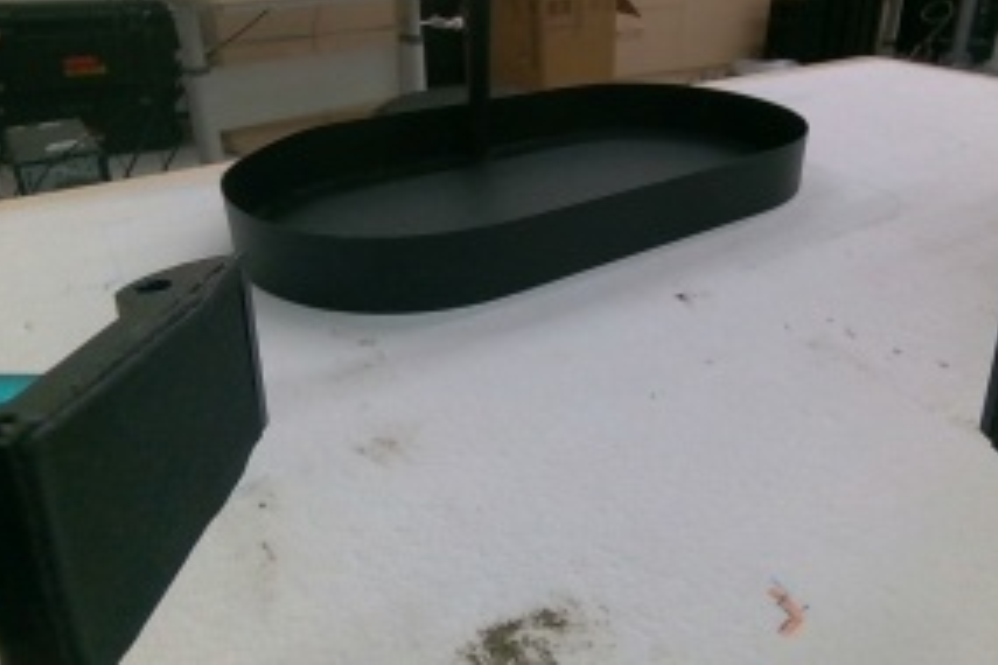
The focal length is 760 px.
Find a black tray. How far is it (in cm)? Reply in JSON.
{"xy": [383, 180], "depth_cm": 39.3}
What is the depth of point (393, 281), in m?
0.266
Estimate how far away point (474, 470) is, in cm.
19.8
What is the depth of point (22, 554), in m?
0.053
